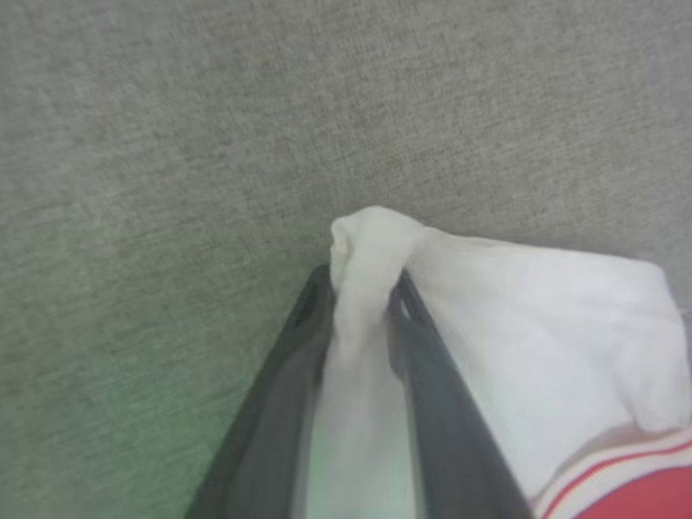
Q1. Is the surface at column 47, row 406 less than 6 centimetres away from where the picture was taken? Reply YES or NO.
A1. NO

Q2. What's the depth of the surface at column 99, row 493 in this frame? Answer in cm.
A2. 9 centimetres

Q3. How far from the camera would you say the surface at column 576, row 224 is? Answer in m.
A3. 0.09 metres

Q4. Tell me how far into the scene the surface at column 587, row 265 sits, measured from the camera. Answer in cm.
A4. 9 centimetres

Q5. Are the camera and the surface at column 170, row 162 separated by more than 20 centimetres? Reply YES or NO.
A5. NO

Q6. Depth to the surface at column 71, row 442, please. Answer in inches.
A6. 3 inches

